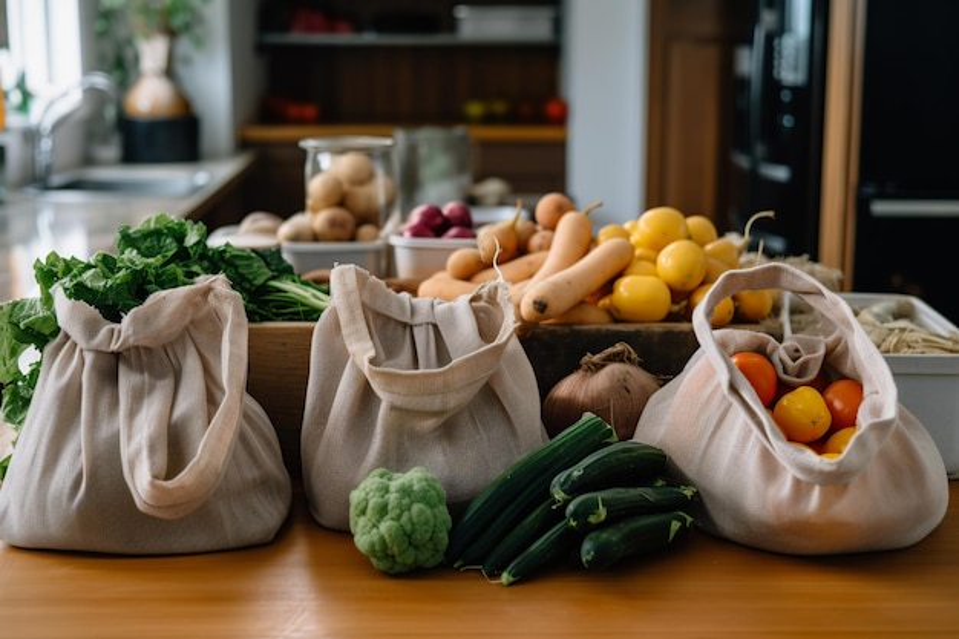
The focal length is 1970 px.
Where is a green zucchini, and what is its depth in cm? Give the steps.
Pixel: (521, 491)
Edges: (446, 558), (601, 419)
Apparent span = sqrt((601 - 446)**2 + (558 - 419)**2) = 208 px
Physical span ~ 17.7 cm
Distance = focal length * physical span / apparent span = 1970 * 17.7 / 208 = 167.6 cm
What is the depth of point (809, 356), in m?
1.776
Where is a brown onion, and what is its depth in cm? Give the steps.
Pixel: (601, 391)
Edges: (543, 414), (650, 373)
Apparent span = sqrt((650 - 543)**2 + (414 - 373)**2) = 115 px
Physical span ~ 11.1 cm
Distance = focal length * physical span / apparent span = 1970 * 11.1 / 115 = 190.1 cm
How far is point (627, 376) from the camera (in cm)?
189.4
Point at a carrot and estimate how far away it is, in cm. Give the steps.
Pixel: (576, 281)
Edges: (523, 316), (631, 244)
Apparent span = sqrt((631 - 523)**2 + (316 - 244)**2) = 130 px
Physical span ~ 13.2 cm
Distance = focal length * physical span / apparent span = 1970 * 13.2 / 130 = 200.0 cm
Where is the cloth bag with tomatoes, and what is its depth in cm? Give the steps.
Pixel: (778, 466)
Edges: (693, 325), (919, 540)
Apparent span = sqrt((919 - 693)**2 + (540 - 325)**2) = 312 px
Physical span ~ 26.6 cm
Distance = focal length * physical span / apparent span = 1970 * 26.6 / 312 = 168.0 cm
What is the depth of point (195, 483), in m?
1.623
